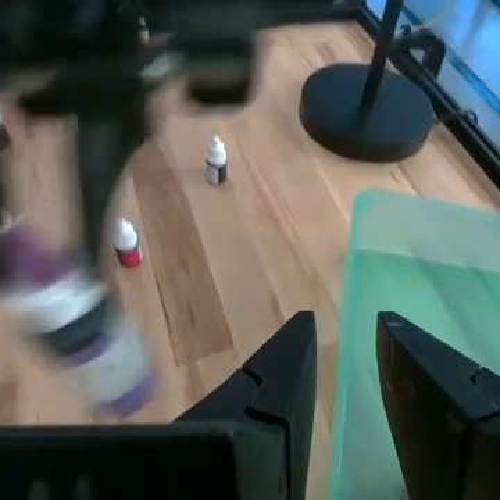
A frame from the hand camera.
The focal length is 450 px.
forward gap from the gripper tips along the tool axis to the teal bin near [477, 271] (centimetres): 29
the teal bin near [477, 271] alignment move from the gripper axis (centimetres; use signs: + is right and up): (14, -11)
